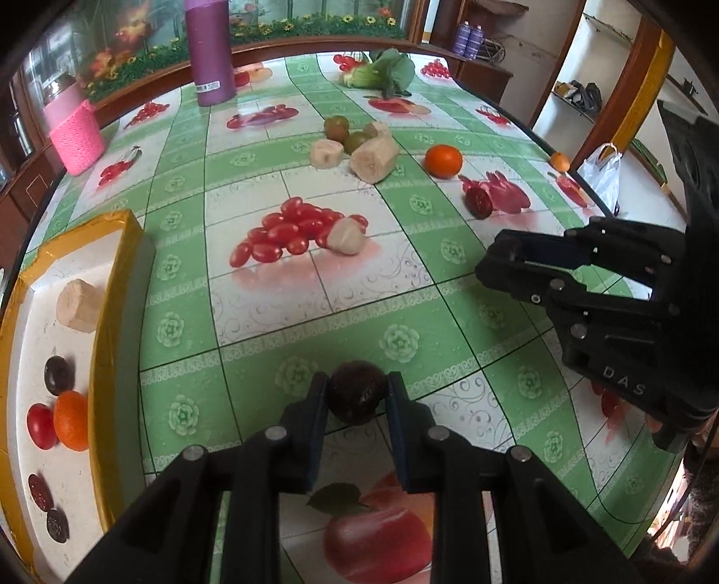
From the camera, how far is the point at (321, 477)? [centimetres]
11.3 centimetres
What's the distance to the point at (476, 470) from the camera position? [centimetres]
5.7 centimetres
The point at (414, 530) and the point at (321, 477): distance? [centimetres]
5.5 centimetres
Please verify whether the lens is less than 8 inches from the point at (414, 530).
yes
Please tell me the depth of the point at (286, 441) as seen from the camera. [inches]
2.8 inches
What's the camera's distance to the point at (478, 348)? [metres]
0.152 metres
